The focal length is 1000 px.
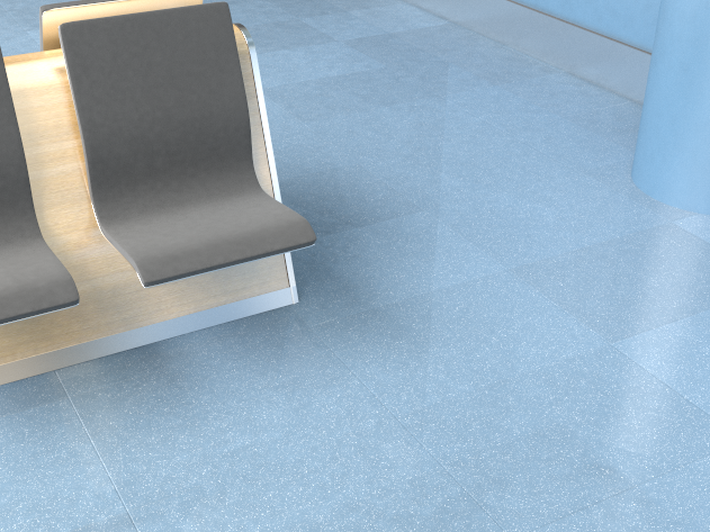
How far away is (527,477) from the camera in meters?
2.45

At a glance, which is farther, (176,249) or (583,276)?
(583,276)

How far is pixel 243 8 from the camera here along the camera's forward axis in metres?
6.04

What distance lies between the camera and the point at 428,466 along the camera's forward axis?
247 cm

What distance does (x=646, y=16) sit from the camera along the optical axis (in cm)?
459

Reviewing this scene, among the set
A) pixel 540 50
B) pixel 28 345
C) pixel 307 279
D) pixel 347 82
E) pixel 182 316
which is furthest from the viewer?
pixel 540 50

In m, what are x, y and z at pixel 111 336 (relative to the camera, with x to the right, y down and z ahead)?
(-0.70, 0.20, 2.85)

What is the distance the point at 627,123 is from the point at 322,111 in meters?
1.37

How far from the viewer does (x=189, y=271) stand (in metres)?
2.52

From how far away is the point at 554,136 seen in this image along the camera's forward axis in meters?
4.34

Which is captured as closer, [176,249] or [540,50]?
[176,249]

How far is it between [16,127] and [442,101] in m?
2.51

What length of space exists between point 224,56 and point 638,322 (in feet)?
4.83

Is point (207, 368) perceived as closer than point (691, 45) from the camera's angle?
Yes

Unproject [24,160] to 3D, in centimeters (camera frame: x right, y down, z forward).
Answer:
(-88, -28, 261)

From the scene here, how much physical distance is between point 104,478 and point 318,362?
713mm

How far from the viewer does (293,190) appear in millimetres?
3826

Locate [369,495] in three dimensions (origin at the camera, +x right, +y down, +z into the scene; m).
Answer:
(0.03, 0.55, 2.38)

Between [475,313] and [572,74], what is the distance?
2.37 meters

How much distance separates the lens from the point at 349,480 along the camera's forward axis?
242cm

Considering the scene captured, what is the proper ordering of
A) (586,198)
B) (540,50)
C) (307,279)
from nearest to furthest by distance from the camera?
(307,279), (586,198), (540,50)

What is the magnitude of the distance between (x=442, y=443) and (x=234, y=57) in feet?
4.05

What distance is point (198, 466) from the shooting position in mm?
2450
